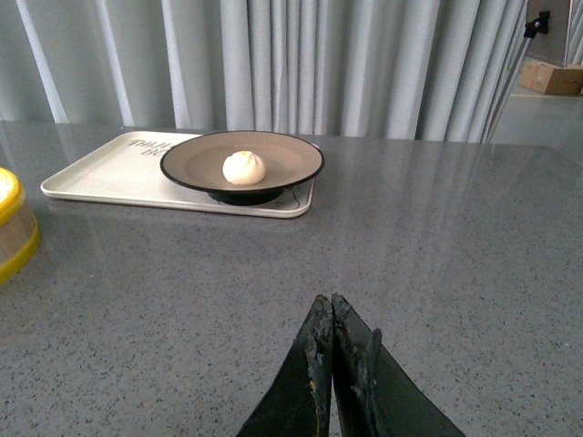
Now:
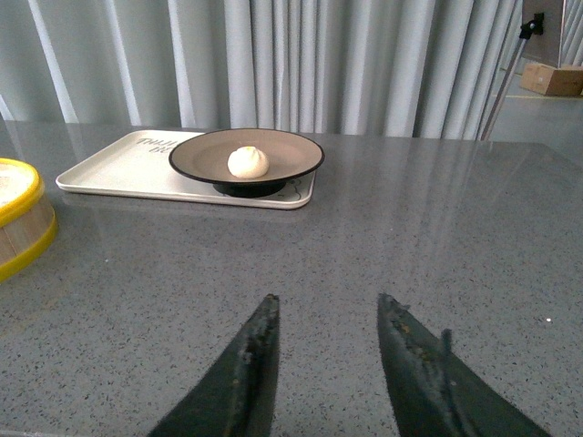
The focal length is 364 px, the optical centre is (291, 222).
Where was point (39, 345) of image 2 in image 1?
[12, 375]
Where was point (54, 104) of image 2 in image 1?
[43, 103]
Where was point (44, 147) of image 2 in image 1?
[31, 148]
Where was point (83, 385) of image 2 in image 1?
[58, 424]
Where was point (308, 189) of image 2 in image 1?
[307, 197]
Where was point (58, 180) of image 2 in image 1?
[43, 186]
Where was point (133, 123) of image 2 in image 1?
[125, 123]
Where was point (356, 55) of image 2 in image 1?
[357, 54]
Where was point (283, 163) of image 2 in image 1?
[281, 168]
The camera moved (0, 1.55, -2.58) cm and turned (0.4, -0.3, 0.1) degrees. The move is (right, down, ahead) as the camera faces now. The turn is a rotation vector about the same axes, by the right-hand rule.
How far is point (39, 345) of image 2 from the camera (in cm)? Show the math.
Same point in image 1: (12, 375)
Lens distortion: small
Without the rotation = (12, 375) rotated by (-0.4, 0.3, -0.1) degrees = (14, 378)
Parallax in y = 378 - 345 = 33 px
Pixels from centre = 378 - 222 = 156 px
Depth = (focal length * move down - pixels from centre * move ahead) / parallax = (364 * 1.55 - 156 * (-2.58)) / 33 = (564.2 - (-402.48)) / 33 = 966.68 / 33 = 29.3 cm
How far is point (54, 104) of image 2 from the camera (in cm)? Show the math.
Same point in image 1: (43, 103)
Lens distortion: small
Without the rotation = (43, 103) rotated by (-0.4, 0.3, -0.1) degrees = (46, 107)
Parallax in x = 46 - 54 = -8 px, too small to triangulate
Depth by eye: about 84.9 cm
